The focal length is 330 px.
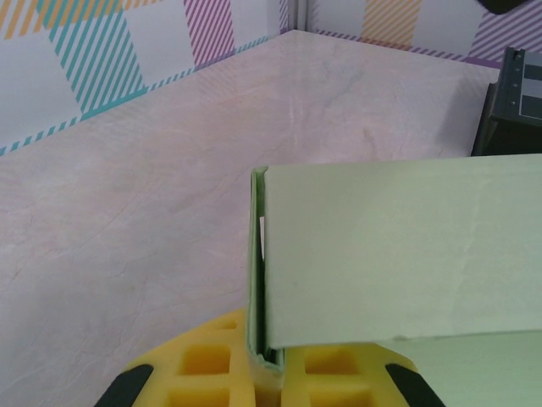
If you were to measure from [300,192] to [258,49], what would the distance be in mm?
486

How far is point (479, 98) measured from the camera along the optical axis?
0.361m

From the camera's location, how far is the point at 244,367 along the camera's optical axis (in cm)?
6.2

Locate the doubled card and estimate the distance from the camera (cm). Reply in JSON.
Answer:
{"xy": [398, 254], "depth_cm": 5.9}

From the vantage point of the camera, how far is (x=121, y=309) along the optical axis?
18.1 centimetres

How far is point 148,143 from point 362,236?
0.929ft

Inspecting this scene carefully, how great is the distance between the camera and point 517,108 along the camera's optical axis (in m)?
0.256

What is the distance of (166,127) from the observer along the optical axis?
0.328 meters

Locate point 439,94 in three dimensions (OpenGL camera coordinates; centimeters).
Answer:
(19.4, 12.3, -37.0)

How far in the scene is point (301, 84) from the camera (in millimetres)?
397

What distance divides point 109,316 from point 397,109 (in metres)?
0.320

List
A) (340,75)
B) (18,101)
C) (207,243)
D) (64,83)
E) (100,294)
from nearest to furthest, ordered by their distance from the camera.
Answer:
(100,294) → (207,243) → (18,101) → (64,83) → (340,75)

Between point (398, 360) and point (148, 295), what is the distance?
155 millimetres

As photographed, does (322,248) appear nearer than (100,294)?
Yes

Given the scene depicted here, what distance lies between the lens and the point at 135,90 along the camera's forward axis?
417 mm

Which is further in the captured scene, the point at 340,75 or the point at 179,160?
the point at 340,75

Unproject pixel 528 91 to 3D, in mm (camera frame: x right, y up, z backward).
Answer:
(222, 96, -279)

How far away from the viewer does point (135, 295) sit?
188 millimetres
